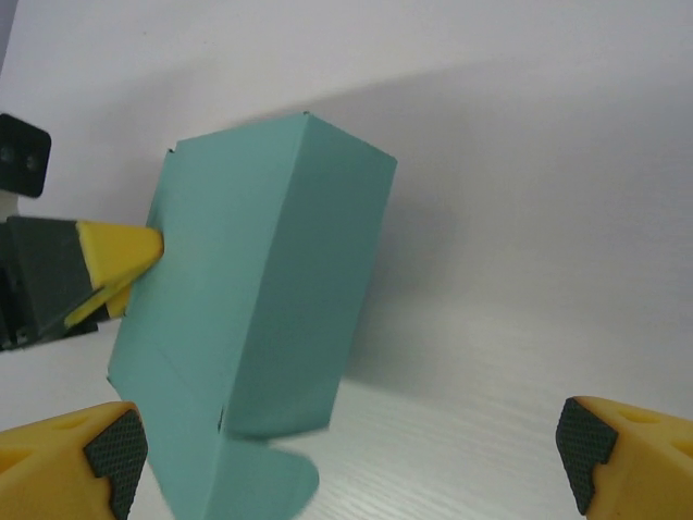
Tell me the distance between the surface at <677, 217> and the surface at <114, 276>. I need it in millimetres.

About 227 mm

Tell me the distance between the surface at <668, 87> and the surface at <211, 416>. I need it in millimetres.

About 191 mm

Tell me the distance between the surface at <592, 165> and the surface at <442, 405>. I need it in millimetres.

About 110 mm

